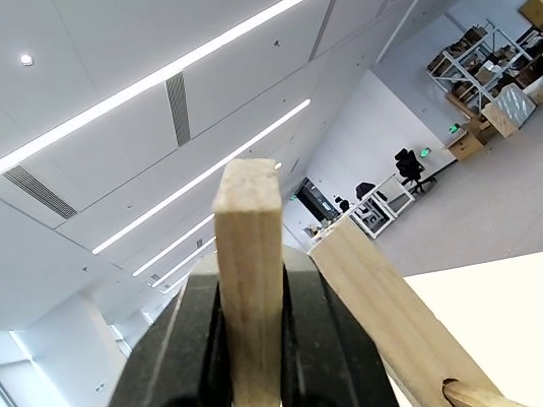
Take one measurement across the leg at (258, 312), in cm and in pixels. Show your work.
True size ≈ 1.3 cm
Opposite edges: (223, 314), (281, 311)
Apparent size = √((281 - 223)² + (314 - 311)²) = 58 px
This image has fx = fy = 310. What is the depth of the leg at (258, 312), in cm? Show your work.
Distance from the camera = focal length × true size / apparent size = 310 × 1.3 / 58 = 6.9 cm
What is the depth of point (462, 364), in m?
0.139
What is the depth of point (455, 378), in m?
0.136
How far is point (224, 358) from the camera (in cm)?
6.8
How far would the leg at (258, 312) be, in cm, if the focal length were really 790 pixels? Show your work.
Distance from the camera = focal length × true size / apparent size = 790 × 1.3 / 58 = 17.7 cm
